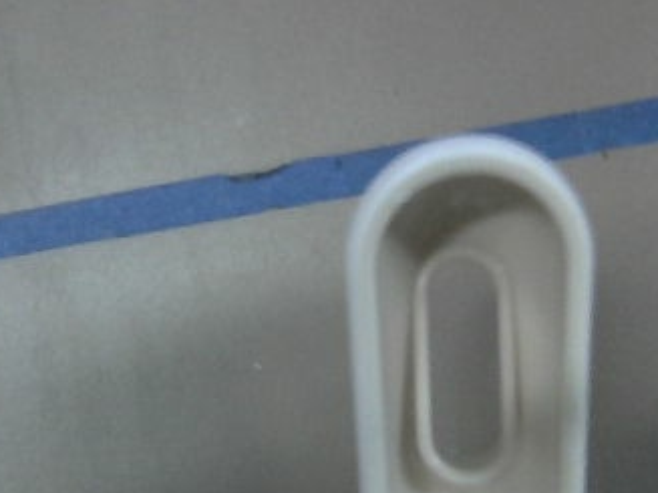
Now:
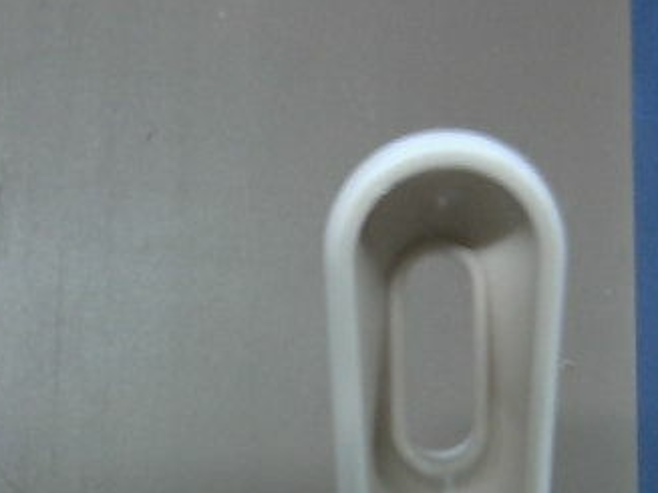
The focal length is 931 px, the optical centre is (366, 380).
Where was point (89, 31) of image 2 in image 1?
[98, 386]
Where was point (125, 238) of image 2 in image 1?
out of view
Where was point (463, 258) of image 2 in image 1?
moved
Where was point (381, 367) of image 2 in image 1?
moved
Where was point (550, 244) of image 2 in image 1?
moved
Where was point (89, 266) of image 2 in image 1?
out of view
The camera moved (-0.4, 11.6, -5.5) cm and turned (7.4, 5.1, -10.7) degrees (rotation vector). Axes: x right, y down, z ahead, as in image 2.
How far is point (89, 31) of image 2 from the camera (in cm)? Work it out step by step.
Match in image 1: (98, 386)
Lens distortion: small
Without the rotation = (98, 386) rotated by (-7.4, -5.1, 10.7) degrees = (-4, 449)
Parallax in y = 449 - 31 = 418 px
Pixels from centre = 449 - 380 = 69 px
Depth = (focal length * move down - pixels from centre * move ahead) / parallax = (931 * 11.6 - 69 * (-5.5)) / 418 = (10799.6 - (-379.5)) / 418 = 11179.1 / 418 = 26.7 cm
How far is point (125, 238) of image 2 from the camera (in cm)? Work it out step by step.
Match in image 1: out of view, so can't triangulate
Depth ~ 25.8 cm
